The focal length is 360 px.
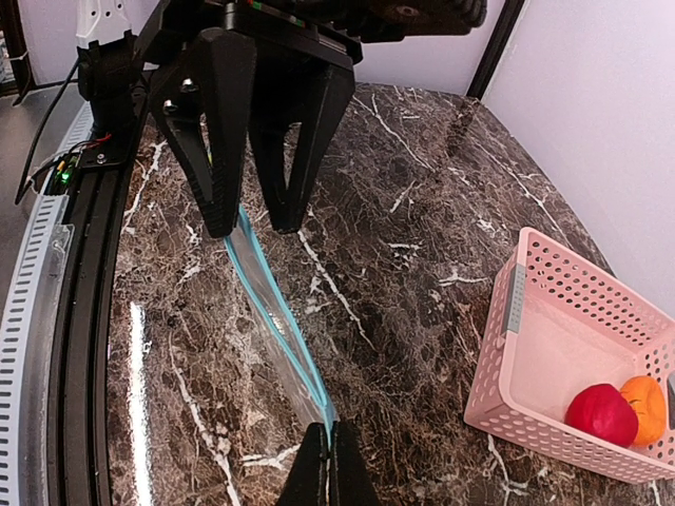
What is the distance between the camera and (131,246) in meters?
0.343

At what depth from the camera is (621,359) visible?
0.358m

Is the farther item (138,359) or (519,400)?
(519,400)

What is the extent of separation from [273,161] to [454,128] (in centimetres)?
55.8

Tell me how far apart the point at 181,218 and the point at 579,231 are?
0.608 metres

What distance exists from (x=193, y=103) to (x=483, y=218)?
1.417 ft

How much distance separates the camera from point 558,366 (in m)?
0.340

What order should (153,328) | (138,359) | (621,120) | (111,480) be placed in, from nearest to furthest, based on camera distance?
(111,480) < (138,359) < (153,328) < (621,120)

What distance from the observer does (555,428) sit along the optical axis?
21.7 cm

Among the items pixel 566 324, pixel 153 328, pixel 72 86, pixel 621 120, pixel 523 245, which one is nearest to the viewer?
pixel 153 328

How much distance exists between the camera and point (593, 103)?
499mm

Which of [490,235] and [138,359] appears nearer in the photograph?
[138,359]

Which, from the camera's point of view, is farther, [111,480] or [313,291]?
[313,291]

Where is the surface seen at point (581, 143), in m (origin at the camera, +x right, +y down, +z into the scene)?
(0.479, -0.207, 0.543)

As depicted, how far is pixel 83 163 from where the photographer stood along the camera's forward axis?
1.283 feet

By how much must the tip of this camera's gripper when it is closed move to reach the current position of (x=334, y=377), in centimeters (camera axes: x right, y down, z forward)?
(0.6, 5.6, 20.8)

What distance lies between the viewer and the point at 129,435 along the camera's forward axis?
0.233 metres

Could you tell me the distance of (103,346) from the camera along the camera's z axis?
0.274 m

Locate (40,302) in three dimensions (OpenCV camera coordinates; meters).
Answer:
(-0.284, 0.048, 0.278)

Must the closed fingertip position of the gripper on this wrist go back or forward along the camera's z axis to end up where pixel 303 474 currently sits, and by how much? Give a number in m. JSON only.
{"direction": "back", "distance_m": 0.027}

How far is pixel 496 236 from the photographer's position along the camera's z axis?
1.498ft

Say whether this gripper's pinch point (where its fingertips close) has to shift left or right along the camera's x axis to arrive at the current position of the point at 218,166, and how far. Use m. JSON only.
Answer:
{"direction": "left", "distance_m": 0.040}

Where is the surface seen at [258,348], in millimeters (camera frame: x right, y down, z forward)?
(-60, 83, 306)

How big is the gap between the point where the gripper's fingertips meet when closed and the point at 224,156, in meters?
0.098

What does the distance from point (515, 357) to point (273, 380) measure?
25.0 centimetres

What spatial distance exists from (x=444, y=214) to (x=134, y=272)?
0.380 meters

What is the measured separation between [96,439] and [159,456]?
0.057 meters
